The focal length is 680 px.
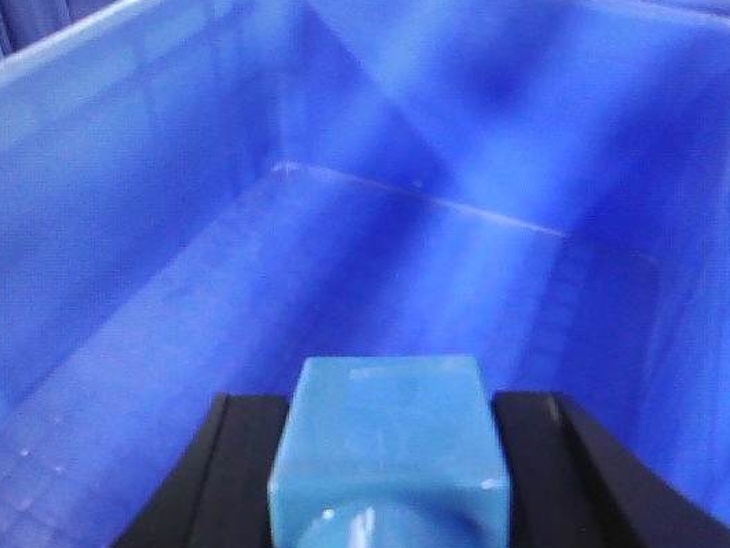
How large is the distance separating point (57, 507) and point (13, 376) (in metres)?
0.072

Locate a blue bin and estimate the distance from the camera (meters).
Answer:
[112, 185], 0.364 meters

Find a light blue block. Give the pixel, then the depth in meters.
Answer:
(387, 439), 0.091 meters

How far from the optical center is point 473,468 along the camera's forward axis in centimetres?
8.6

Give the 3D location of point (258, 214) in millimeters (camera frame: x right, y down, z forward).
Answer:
(-75, -42, 485)

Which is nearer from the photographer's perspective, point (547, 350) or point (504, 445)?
point (504, 445)

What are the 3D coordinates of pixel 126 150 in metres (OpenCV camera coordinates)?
(-0.125, -0.065, 0.364)

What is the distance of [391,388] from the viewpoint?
10.1 cm

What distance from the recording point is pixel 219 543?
0.077 m

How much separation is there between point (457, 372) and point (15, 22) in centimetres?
61.7

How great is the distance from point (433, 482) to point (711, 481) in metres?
0.154

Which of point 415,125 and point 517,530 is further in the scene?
point 415,125

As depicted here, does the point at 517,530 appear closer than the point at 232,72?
Yes

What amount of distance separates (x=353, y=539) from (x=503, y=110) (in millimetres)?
391

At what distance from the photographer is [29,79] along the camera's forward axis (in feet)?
0.979

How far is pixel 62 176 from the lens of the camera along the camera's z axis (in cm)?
32.8

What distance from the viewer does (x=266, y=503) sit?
0.085 meters

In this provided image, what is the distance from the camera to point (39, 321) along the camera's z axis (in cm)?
35.1

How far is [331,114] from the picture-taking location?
486mm
